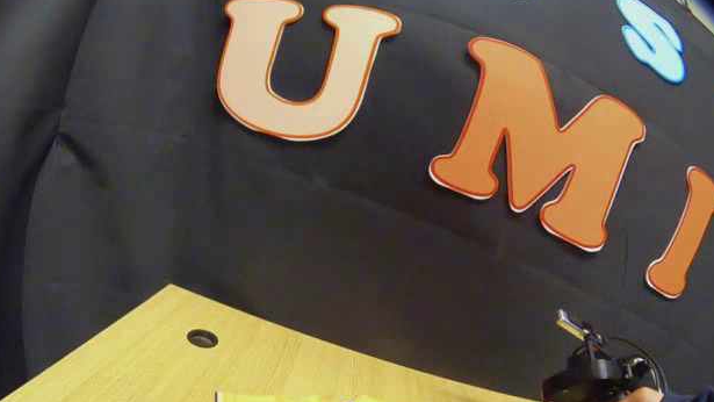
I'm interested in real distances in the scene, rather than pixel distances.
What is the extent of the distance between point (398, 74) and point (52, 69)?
2.231 feet

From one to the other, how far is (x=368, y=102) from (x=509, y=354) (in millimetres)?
651

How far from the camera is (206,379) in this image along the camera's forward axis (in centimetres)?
47.9

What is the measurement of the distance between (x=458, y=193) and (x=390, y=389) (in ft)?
1.426

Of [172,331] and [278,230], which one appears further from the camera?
[278,230]

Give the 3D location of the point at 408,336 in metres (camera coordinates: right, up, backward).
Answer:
(0.120, -0.311, -0.730)

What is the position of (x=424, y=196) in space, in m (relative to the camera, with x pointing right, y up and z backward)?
(0.125, 0.011, -0.680)

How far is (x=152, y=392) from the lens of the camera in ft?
1.302

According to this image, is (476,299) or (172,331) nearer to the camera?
(172,331)

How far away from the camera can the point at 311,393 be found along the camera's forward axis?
0.542 meters

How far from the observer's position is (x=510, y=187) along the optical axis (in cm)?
65.4

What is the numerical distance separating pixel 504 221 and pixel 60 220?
89.6cm

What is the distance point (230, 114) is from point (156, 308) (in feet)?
1.534

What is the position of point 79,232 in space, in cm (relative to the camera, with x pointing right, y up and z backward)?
(-58.2, -5.7, -62.5)

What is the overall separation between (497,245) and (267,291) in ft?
1.571

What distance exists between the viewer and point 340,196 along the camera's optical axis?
2.264 feet

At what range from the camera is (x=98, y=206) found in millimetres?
647

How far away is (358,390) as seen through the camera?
59.4 cm

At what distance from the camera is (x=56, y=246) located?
58.9 centimetres

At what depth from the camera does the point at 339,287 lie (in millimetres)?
722
